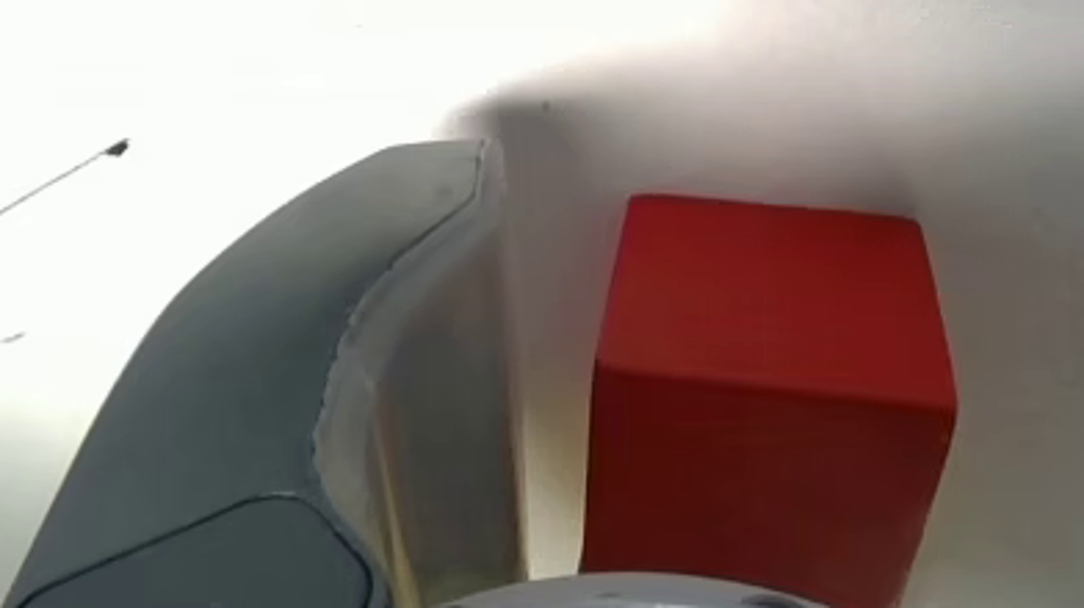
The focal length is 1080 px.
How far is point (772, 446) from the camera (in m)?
0.119
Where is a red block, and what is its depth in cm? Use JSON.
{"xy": [770, 399], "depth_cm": 11.7}
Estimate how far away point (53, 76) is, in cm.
16.4
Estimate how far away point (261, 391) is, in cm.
8.5
